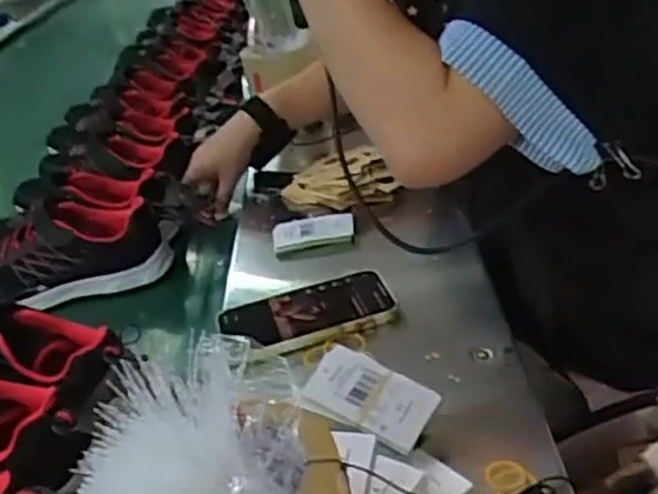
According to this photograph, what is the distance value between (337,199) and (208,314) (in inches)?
7.97

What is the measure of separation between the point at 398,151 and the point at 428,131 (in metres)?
0.032

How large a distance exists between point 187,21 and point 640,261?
1.285 m

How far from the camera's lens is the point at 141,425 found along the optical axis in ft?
1.112

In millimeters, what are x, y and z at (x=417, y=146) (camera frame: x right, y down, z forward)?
(60, -68, 527)

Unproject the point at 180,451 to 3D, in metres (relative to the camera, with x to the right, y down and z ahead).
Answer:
(-0.063, 0.087, 0.333)

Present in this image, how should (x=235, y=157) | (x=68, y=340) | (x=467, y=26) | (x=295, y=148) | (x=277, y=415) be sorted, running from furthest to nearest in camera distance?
(x=295, y=148)
(x=235, y=157)
(x=68, y=340)
(x=467, y=26)
(x=277, y=415)

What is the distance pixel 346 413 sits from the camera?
1.612 ft

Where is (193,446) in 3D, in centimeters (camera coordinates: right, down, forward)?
(-5.8, 8.6, 33.5)

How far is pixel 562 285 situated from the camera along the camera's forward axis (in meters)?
0.715

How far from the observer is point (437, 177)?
1.833 ft

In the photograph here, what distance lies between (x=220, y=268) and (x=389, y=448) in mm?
420

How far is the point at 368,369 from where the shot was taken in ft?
1.708

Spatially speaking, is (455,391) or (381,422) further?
(455,391)

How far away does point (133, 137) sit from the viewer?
1.063 meters

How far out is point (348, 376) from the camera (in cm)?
51.3

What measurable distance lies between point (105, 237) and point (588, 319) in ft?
1.631

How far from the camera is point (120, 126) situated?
105.7 cm

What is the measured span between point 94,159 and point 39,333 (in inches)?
15.84

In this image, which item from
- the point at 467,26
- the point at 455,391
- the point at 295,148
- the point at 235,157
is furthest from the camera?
the point at 295,148

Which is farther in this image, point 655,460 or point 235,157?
point 235,157

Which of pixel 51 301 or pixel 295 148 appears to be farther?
pixel 295 148

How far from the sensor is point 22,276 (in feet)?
2.680
